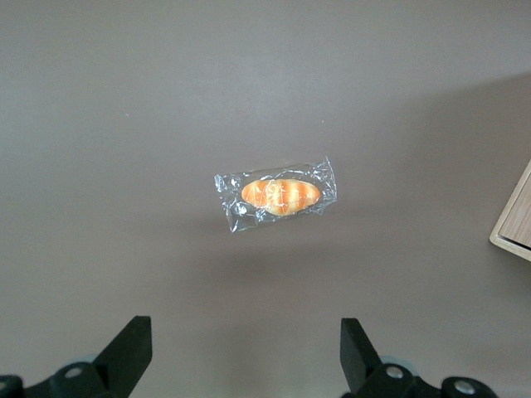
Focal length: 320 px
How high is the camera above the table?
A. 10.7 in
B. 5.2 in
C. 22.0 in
C
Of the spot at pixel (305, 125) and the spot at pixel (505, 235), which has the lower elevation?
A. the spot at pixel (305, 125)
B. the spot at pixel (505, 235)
A
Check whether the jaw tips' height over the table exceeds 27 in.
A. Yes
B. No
B
